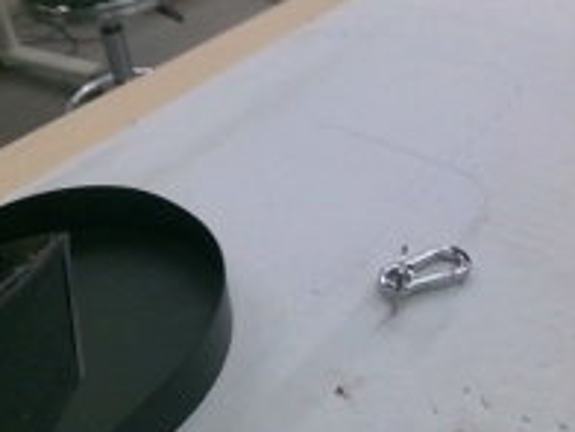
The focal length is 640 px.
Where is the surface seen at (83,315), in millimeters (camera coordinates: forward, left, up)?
(311, 99, -48)

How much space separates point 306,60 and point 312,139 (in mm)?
116

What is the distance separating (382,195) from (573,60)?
0.734ft

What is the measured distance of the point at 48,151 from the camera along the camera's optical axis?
45.1cm

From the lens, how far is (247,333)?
11.60 inches

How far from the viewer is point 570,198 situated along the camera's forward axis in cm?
35.3

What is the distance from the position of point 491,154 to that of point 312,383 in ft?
0.656

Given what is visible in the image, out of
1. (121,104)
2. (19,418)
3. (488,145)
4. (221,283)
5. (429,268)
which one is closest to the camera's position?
(19,418)

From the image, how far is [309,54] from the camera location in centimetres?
51.4

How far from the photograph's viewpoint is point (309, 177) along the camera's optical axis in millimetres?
384

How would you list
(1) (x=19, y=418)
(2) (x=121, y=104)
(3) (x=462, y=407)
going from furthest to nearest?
1. (2) (x=121, y=104)
2. (3) (x=462, y=407)
3. (1) (x=19, y=418)

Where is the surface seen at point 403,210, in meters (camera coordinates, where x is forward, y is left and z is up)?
(0.355, -0.065, 0.003)

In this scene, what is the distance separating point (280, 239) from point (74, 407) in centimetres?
13.2

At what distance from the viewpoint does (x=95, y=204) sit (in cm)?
34.2

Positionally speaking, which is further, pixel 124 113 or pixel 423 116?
pixel 124 113

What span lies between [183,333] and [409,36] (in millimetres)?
343

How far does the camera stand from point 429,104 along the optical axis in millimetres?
441

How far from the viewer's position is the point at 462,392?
0.856 ft

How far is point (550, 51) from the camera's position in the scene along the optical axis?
1.610 ft

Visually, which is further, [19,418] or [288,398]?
[288,398]

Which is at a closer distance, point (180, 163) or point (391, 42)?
point (180, 163)

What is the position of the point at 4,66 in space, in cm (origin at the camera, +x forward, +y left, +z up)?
(217.6, 95.1, 50.3)

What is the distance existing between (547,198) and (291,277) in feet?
0.503
